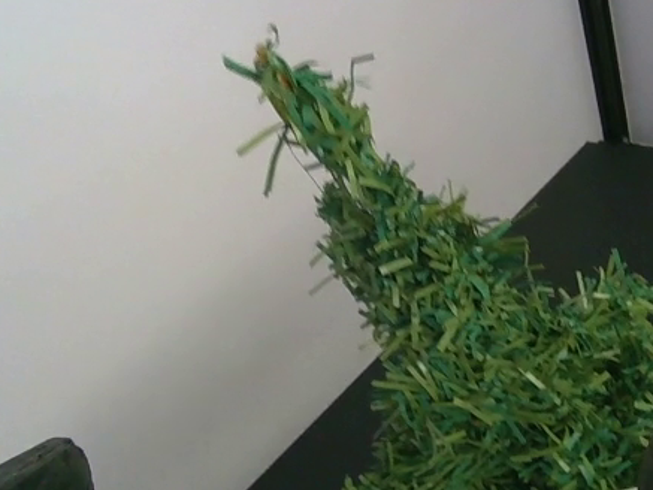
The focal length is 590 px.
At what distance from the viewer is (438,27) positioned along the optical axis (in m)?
0.695

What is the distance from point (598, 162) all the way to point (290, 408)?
1.904 ft

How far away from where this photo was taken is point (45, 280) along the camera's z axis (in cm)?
51.2

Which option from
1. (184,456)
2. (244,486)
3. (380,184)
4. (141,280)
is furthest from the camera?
(244,486)

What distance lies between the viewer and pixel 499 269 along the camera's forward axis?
7.09 inches

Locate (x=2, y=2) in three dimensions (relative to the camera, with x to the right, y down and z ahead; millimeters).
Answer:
(-239, -179, 453)

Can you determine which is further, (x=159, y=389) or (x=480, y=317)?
(x=159, y=389)

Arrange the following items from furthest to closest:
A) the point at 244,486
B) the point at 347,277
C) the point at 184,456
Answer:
the point at 244,486 > the point at 184,456 > the point at 347,277

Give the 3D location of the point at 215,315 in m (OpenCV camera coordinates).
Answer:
(-0.114, 0.074, 0.614)

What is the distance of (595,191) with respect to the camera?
2.682 ft

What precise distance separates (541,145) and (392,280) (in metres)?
0.774

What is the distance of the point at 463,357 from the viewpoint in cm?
18.5

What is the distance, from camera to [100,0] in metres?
0.489

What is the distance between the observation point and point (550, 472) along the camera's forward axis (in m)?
0.207

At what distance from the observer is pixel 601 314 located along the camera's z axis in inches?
7.83

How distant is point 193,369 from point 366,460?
0.214 metres

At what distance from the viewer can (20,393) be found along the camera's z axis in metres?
0.521

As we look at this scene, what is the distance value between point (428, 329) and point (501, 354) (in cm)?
2.8

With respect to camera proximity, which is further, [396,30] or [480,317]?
[396,30]

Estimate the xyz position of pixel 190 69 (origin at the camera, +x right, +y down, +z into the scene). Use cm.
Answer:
(-12.1, -15.7, 54.2)

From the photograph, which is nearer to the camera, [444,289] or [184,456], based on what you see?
[444,289]

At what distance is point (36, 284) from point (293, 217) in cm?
25.6

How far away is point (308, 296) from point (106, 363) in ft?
0.742
